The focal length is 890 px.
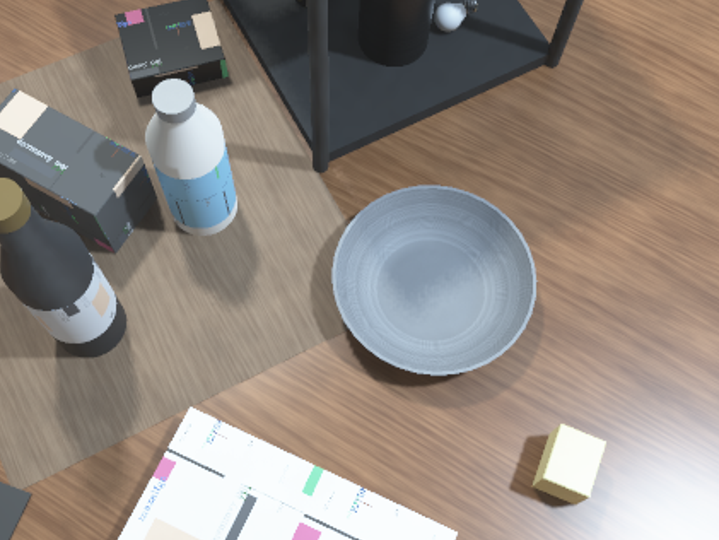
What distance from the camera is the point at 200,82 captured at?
85.1 centimetres

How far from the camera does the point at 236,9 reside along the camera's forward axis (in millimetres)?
867

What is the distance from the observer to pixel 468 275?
779mm

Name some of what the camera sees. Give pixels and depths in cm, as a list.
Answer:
- bulb (453,14): 84.2 cm
- box (171,45): 83.4 cm

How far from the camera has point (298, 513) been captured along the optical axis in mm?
675

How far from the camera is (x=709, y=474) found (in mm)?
723

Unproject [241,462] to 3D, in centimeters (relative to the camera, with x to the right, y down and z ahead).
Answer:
(-9.1, 14.9, 68.8)

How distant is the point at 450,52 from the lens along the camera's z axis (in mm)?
856

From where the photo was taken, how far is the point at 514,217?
2.652 ft

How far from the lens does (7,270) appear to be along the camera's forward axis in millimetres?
603
